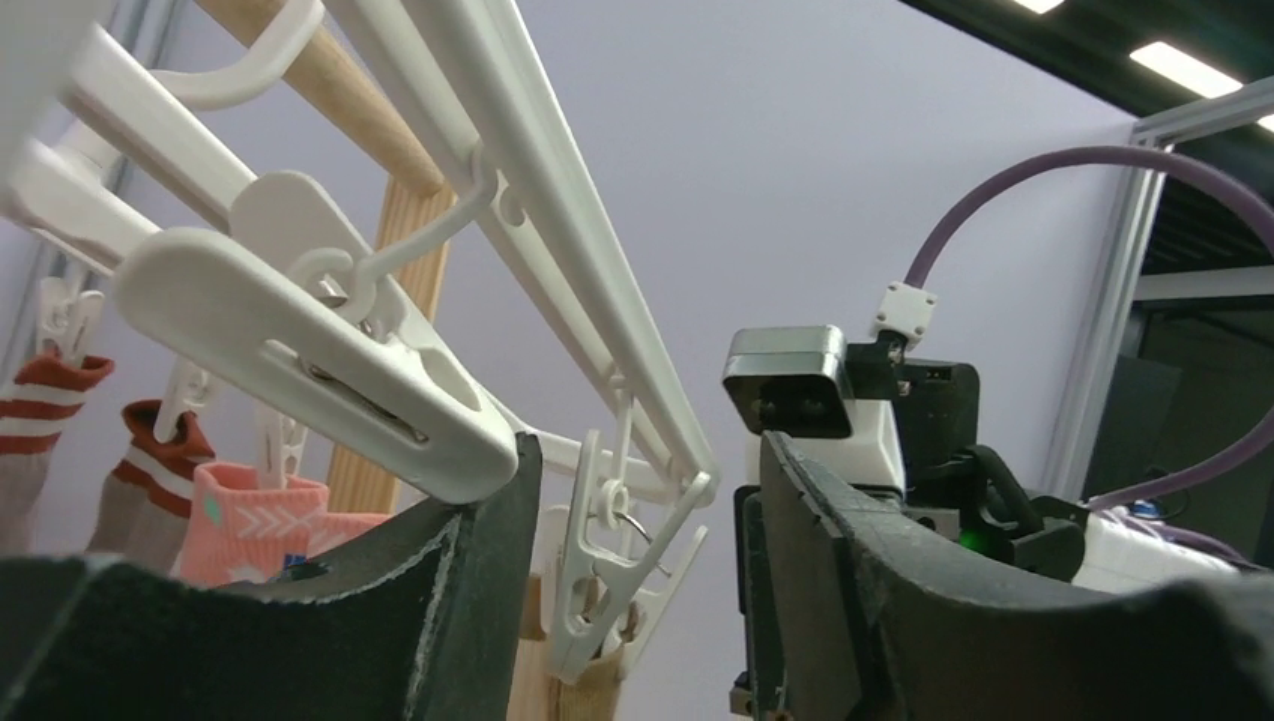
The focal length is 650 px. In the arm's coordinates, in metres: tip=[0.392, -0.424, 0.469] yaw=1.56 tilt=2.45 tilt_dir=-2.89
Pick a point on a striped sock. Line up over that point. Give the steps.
Striped sock: at (41, 398)
Where the gripper would land: (647, 444)
Gap right in the picture: about -0.320 m
Gap up in the picture: about 0.196 m
Picture right, in the arm's axes = (cos(yaw), sin(yaw)) = (cos(1.56), sin(1.56)) = (0.011, 1.000)
Picture up, in the arm's axes = (-sin(yaw), cos(yaw)) = (-1.000, 0.011)
Move = gap right * picture right + gap up * picture up = -0.320 * (0.011, 1.000) + 0.196 * (-1.000, 0.011) = (-0.200, -0.318) m
Target = tip + move = (0.392, -0.424) + (-0.200, -0.318) = (0.192, -0.742) m
Length of the move = sqrt((-0.200)^2 + (-0.318)^2) = 0.376 m
Lined up to begin with (within 0.02 m)? 0.376 >= 0.02, so no
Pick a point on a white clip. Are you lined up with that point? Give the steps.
White clip: at (280, 434)
Where the gripper would land: (647, 444)
Gap right in the picture: about -0.181 m
Gap up in the picture: about 0.179 m
Picture right, in the arm's axes = (cos(yaw), sin(yaw)) = (cos(1.56), sin(1.56)) = (0.011, 1.000)
Picture up, in the arm's axes = (-sin(yaw), cos(yaw)) = (-1.000, 0.011)
Move = gap right * picture right + gap up * picture up = -0.181 * (0.011, 1.000) + 0.179 * (-1.000, 0.011) = (-0.181, -0.179) m
Target = tip + move = (0.392, -0.424) + (-0.181, -0.179) = (0.211, -0.603) m
Length of the move = sqrt((-0.181)^2 + (-0.179)^2) = 0.255 m
Lined up (within 0.02 m)? 0.255 >= 0.02, so no
